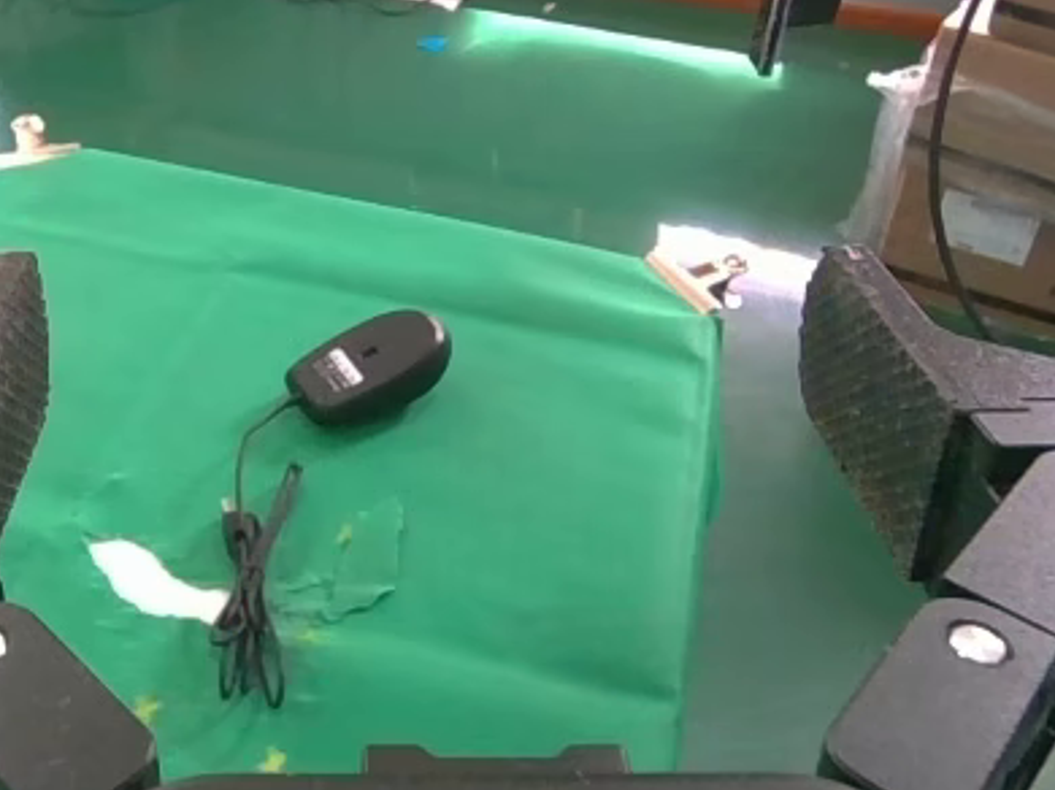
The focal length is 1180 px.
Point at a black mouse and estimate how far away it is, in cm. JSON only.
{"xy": [371, 363], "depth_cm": 73.7}
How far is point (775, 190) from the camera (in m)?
2.421
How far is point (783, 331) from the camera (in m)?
1.917
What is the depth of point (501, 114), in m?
2.706
